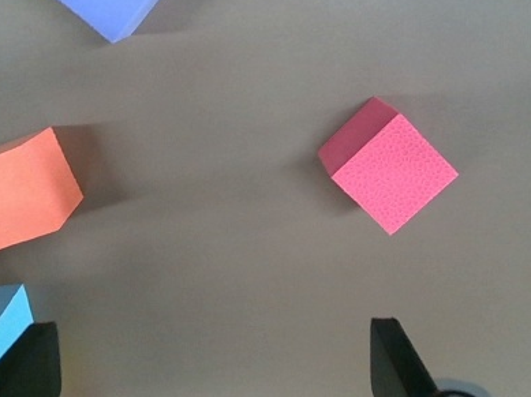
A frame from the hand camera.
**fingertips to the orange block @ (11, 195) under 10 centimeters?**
no

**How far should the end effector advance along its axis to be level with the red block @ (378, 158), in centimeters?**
roughly 17.9 centimeters

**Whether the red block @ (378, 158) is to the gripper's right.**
yes

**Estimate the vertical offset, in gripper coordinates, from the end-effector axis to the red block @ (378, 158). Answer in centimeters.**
up: 2.5 centimeters

